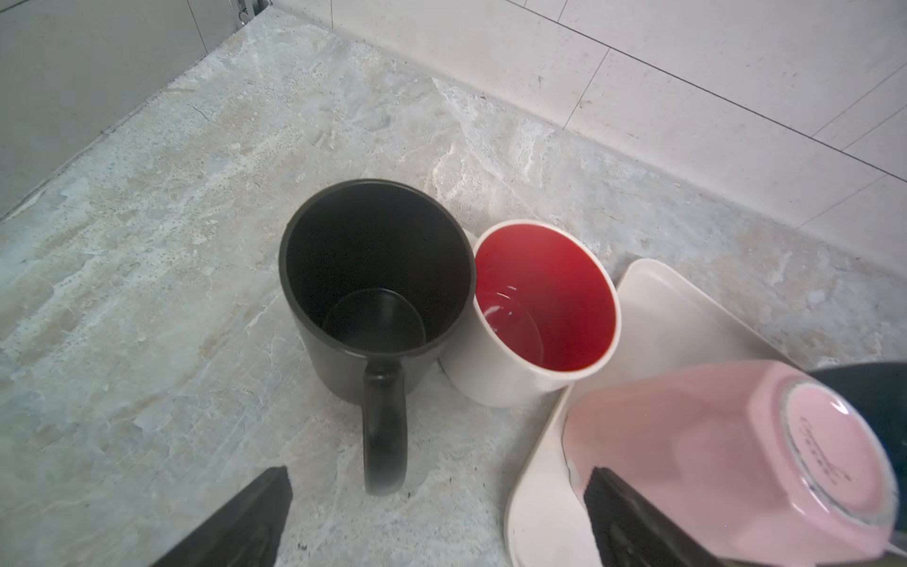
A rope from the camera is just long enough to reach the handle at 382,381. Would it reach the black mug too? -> no
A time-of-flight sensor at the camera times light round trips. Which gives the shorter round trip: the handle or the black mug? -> the handle
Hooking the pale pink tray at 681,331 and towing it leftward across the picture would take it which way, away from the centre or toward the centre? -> toward the centre
